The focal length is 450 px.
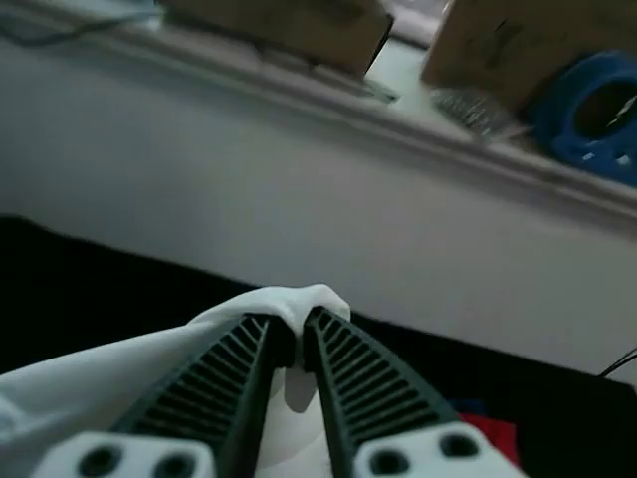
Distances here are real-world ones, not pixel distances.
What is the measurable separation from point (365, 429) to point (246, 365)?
0.106ft

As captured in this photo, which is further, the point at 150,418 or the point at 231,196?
the point at 231,196

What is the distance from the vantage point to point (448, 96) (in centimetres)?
48.1

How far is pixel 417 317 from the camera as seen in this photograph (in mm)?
586

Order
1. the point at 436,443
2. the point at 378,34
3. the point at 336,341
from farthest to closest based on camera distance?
the point at 378,34
the point at 336,341
the point at 436,443

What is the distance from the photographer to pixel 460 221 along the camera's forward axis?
0.491 metres

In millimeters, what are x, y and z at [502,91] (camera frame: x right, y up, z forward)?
(188, 159, 485)

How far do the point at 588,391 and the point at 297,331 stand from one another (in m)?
0.600

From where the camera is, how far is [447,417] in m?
0.083

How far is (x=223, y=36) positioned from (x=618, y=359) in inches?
24.06

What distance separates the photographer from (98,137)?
0.496 meters

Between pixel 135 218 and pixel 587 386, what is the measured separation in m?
0.619

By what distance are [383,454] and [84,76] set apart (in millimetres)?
501

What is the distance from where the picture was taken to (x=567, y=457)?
503 mm

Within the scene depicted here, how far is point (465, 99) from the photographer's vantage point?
48.3cm

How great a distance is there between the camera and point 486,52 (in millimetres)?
463

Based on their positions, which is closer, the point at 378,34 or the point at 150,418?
the point at 150,418

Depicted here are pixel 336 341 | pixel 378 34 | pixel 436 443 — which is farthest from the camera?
pixel 378 34

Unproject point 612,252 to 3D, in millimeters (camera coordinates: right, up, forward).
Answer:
(308, -14, 487)

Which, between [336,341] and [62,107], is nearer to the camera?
[336,341]

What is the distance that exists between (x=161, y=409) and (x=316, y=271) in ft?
1.569

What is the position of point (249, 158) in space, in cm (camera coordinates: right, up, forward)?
(-8.4, 8.7, 48.2)

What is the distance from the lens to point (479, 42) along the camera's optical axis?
0.458 metres
